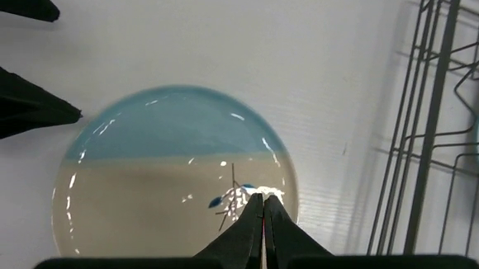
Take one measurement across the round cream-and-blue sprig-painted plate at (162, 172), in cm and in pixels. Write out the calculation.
Real size ≈ 20.4 cm
Edges: (59, 171), (293, 171)
Size in the image = 293 - 59 = 234 px
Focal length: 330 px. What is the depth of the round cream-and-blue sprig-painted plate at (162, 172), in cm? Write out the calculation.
Distance from the camera = focal length * real size / size in the image = 330 * 20.4 / 234 = 28.8 cm
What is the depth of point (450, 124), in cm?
33.6
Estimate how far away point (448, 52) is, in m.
0.340
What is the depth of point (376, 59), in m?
0.337
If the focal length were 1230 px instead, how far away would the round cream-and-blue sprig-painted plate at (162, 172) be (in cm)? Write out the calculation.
Distance from the camera = focal length * real size / size in the image = 1230 * 20.4 / 234 = 107.2 cm
